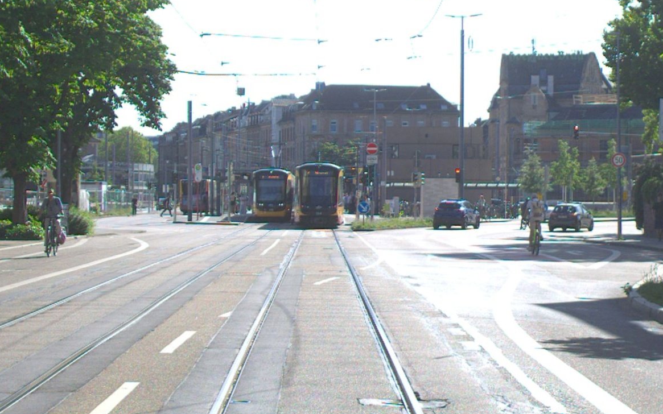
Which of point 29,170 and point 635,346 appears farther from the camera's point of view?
point 29,170

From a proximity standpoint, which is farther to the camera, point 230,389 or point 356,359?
point 356,359

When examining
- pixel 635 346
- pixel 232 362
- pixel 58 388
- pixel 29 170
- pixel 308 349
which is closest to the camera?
pixel 58 388

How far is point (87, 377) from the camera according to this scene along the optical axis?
676 inches

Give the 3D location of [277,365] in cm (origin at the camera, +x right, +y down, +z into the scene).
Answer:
(-51, 148, 1835)

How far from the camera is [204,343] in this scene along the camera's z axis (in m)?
20.7

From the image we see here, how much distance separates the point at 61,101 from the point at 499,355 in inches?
2044

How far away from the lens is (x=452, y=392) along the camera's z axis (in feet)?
52.4

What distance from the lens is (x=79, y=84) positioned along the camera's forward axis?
72.8 m

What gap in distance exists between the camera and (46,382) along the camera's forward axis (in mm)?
16657

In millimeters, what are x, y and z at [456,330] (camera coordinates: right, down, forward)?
(1490, 1468, 23324)

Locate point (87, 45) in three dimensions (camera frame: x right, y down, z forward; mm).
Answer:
(-7265, -4795, 58439)

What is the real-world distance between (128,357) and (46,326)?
15.6 feet

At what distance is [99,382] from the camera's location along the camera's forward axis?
1667 cm

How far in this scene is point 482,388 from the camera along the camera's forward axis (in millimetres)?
16318

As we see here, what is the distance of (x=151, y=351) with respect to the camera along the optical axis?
19.8 m

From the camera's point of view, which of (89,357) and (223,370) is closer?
(223,370)

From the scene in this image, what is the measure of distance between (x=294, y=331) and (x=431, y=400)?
24.6ft

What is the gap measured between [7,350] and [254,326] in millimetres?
4736

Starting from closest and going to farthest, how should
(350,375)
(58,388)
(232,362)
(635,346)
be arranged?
(58,388) → (350,375) → (232,362) → (635,346)

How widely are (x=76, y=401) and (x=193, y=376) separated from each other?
92.0 inches

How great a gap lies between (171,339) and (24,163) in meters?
49.8

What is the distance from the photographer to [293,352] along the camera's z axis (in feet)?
64.8
